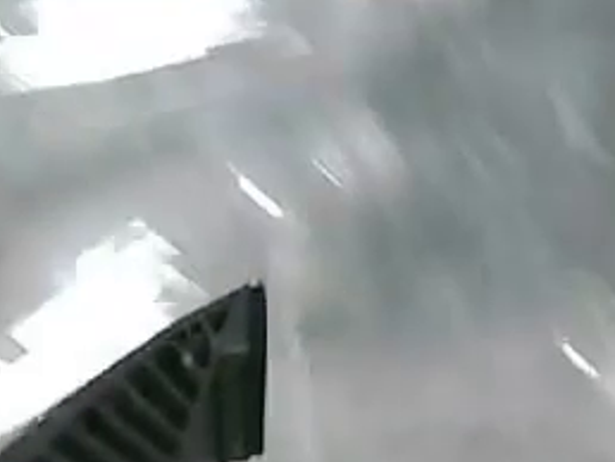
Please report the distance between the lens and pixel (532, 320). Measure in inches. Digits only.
8.7
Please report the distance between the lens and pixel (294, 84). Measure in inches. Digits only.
8.9
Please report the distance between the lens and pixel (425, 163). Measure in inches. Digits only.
8.8
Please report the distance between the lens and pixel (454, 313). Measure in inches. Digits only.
8.8
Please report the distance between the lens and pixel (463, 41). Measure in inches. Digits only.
8.6
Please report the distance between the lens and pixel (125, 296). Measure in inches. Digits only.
9.4
